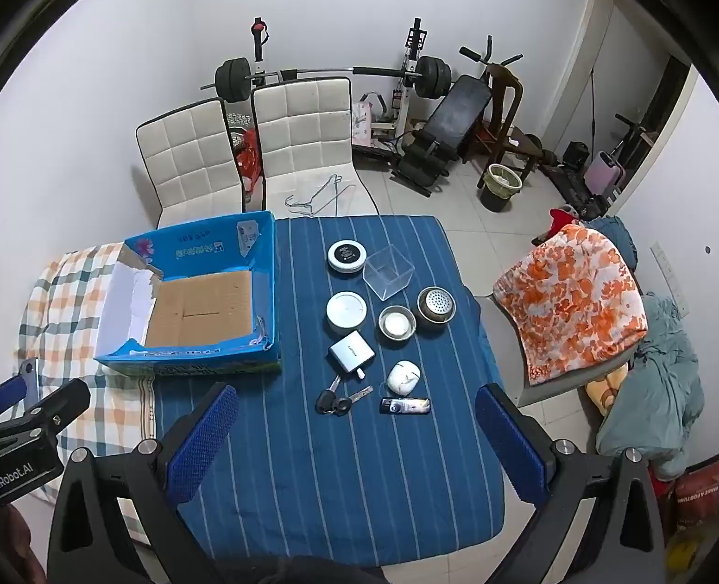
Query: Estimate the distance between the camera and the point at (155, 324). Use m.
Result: 0.453 m
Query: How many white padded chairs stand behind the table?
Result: Two chairs
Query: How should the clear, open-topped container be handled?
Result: Grip it gently by its sides.
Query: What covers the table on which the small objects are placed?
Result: The table is covered with a blue striped cloth.
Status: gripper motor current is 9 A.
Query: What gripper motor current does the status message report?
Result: The reported gripper motor current is 9 A.
